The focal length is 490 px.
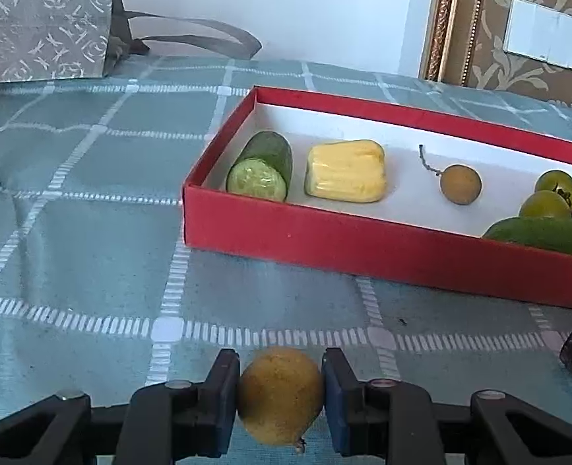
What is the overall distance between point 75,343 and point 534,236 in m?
0.22

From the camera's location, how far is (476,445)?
85 millimetres

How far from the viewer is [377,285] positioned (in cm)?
23.4

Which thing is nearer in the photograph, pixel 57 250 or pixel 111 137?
pixel 57 250

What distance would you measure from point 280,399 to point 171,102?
0.35 m

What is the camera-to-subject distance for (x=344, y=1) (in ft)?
2.38

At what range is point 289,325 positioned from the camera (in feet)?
0.67

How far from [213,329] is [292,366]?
7.5cm

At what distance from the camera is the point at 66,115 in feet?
1.25

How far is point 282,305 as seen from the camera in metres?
0.21

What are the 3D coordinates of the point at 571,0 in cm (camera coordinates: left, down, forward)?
(-46.5, -37.9, 64.2)

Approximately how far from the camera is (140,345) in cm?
18.4

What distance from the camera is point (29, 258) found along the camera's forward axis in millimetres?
217

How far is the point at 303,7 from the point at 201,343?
672mm

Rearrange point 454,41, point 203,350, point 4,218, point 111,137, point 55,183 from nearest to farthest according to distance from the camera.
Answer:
point 203,350 → point 4,218 → point 55,183 → point 111,137 → point 454,41

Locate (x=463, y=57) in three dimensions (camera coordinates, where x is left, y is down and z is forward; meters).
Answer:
(-0.269, -0.266, 0.682)

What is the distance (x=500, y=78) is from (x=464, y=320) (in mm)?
623

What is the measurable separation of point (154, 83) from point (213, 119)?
10.2cm

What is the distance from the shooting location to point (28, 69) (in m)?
0.43

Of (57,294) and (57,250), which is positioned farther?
(57,250)

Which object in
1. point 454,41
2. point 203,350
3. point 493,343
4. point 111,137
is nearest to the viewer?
point 203,350

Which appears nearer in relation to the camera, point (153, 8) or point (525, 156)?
point (525, 156)

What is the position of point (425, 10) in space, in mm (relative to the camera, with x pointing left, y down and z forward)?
(-209, -332, 665)
